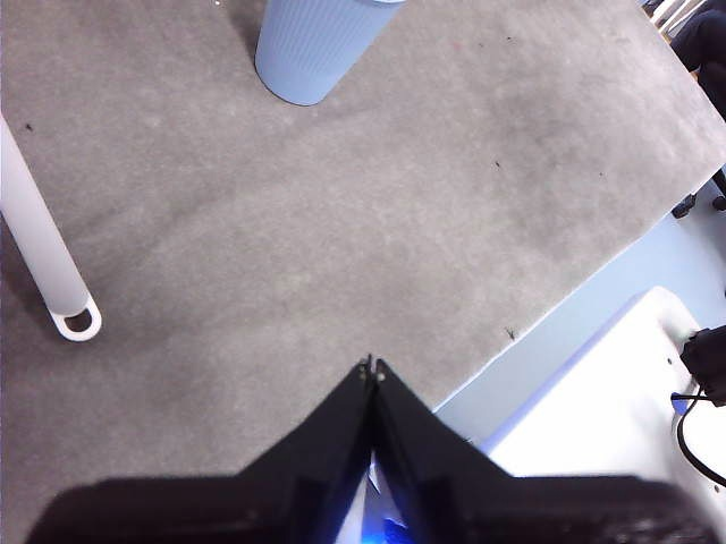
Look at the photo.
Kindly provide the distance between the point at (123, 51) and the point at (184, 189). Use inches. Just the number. 3.9
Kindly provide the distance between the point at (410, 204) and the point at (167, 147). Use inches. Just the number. 6.7
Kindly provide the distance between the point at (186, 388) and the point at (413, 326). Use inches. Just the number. 5.8
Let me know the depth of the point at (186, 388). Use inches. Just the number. 10.2
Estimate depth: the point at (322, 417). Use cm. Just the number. 9.8
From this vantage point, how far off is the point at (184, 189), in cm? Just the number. 30.1
